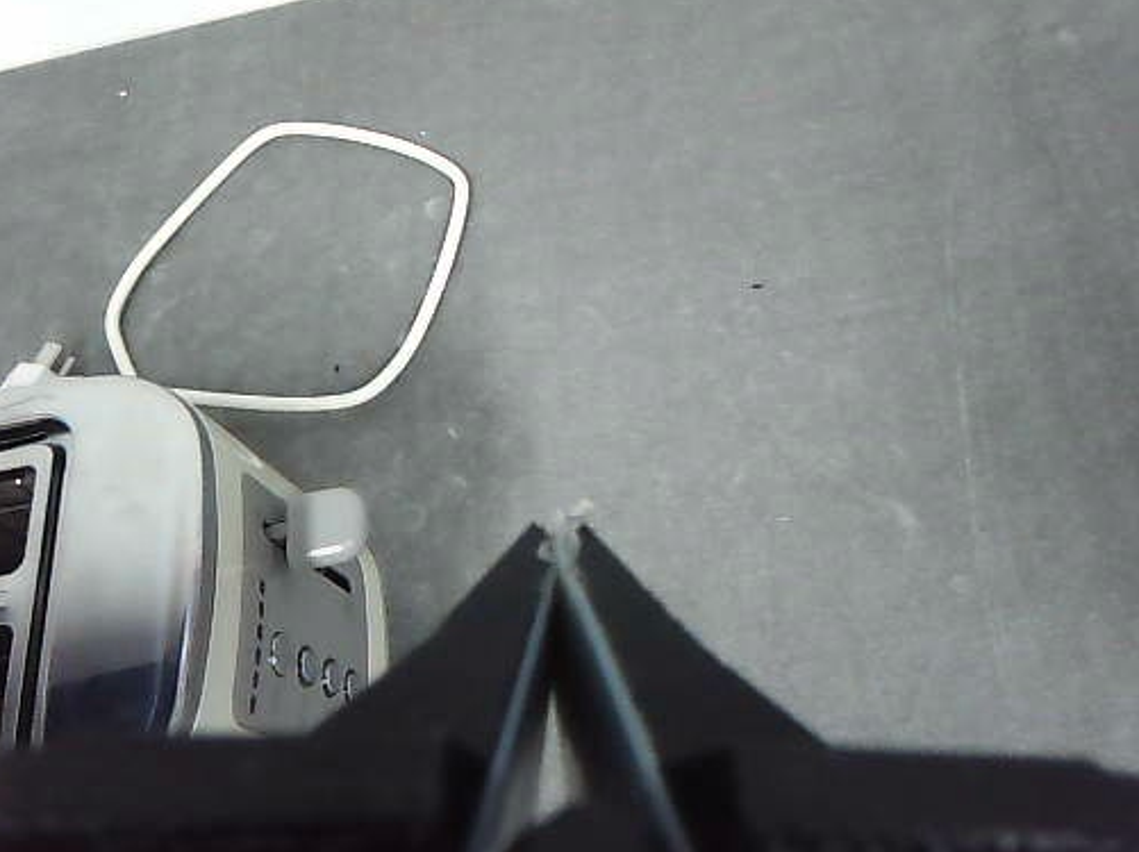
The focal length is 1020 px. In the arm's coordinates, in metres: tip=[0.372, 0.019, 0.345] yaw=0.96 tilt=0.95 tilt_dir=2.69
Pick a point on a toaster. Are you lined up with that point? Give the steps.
Toaster: at (69, 560)
Where the gripper would land if lowered straight down: (744, 847)
Error right in the picture ~ -0.186 m
Error up in the picture ~ 0.063 m
Picture right, in the arm's axes = (cos(yaw), sin(yaw)) = (cos(0.96), sin(0.96)) = (0.574, 0.819)
Picture up, in the arm's axes = (-sin(yaw), cos(yaw)) = (-0.819, 0.574)
Move = error right * picture right + error up * picture up = -0.186 * (0.574, 0.819) + 0.063 * (-0.819, 0.574) = (-0.158, -0.116) m
New position = tip + move = (0.372, 0.019) + (-0.158, -0.116) = (0.214, -0.097) m
Length of the move = sqrt((-0.158)**2 + (-0.116)**2) = 0.196 m
Lined up (within 0.02 m)? 0.196 >= 0.02, so no
